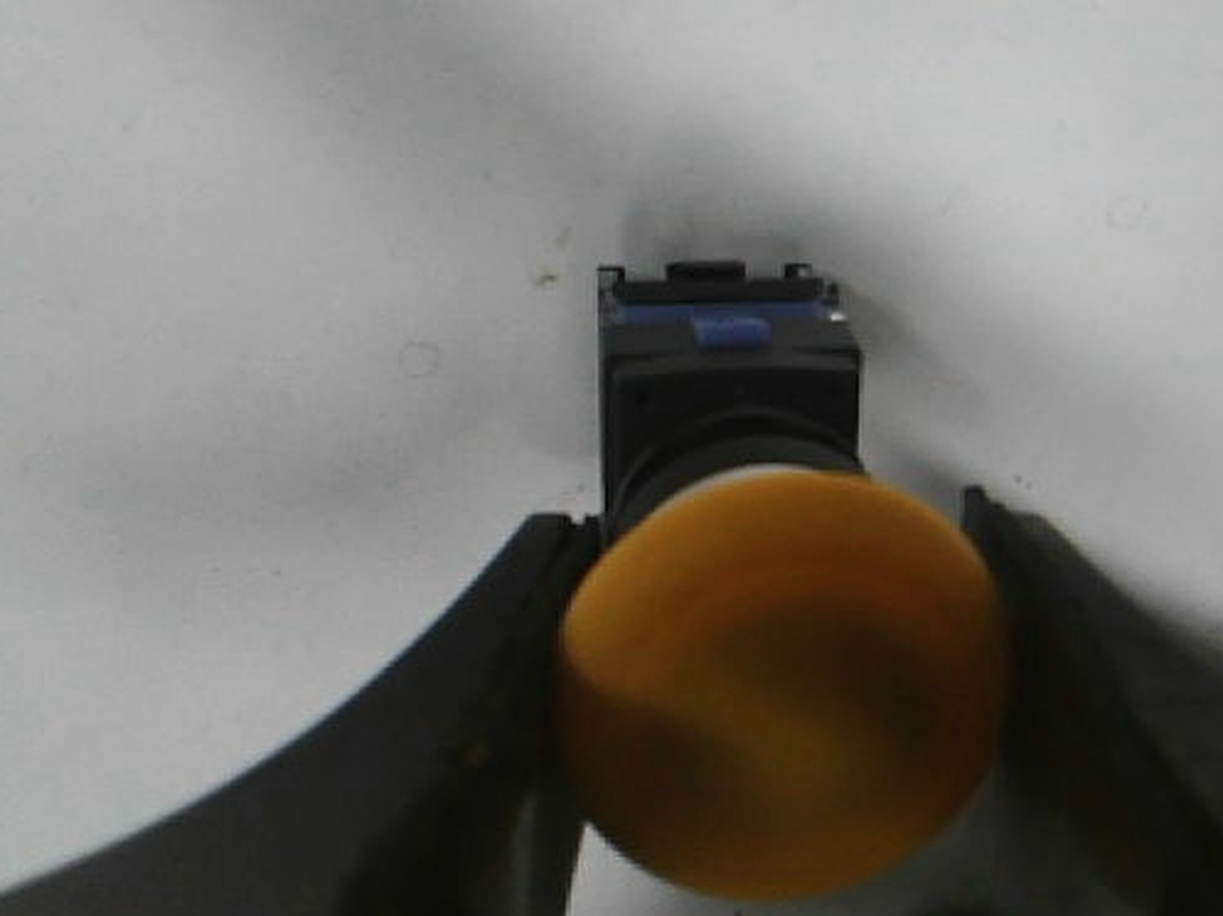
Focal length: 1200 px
### How wide should I open the fingers to get around the yellow button (m)?
Approximately 0.037 m.

### What distance is the yellow button from the camera at (m)?
Approximately 0.094 m.

